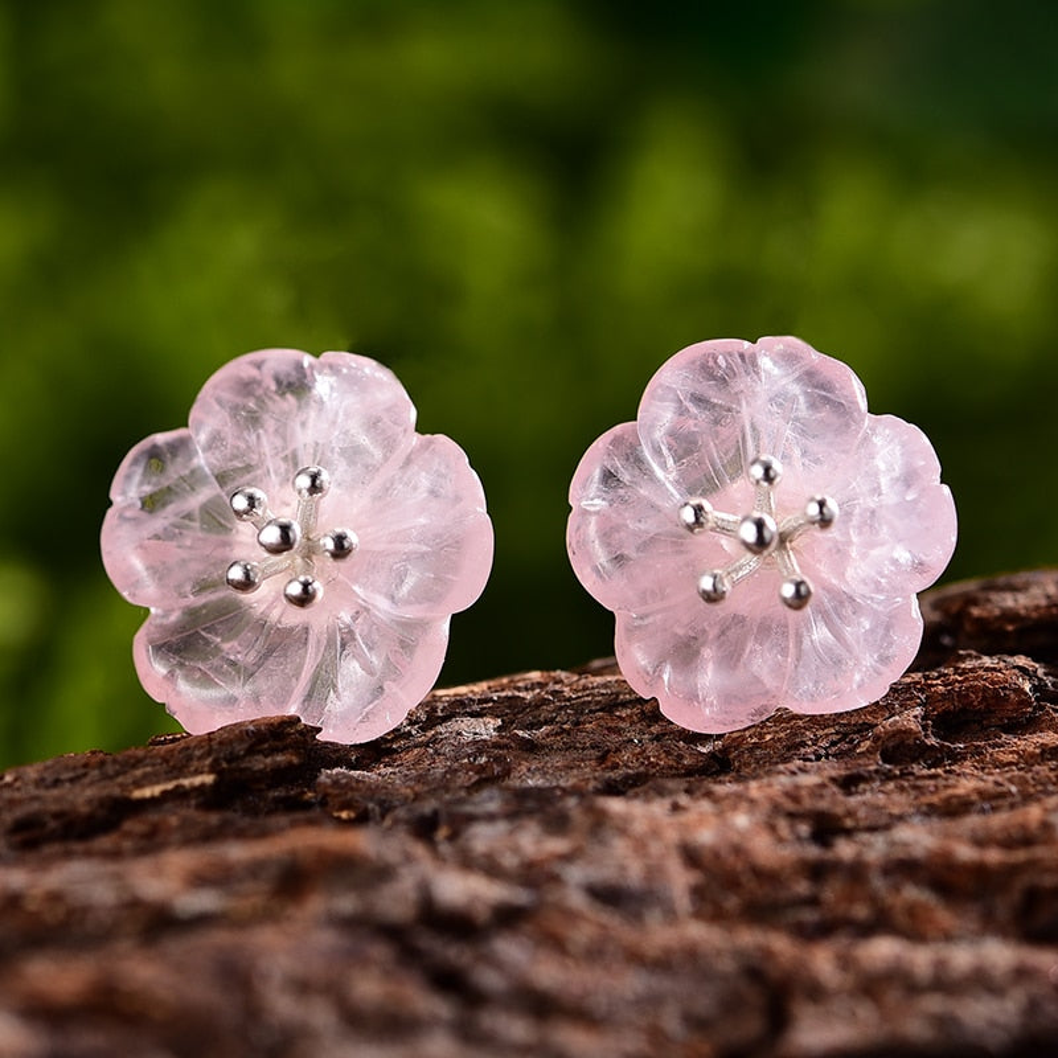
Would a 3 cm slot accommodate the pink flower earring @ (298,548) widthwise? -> Yes
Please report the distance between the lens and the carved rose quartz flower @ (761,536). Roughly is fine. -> Roughly 7 cm
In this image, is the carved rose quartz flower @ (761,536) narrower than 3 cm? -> Yes
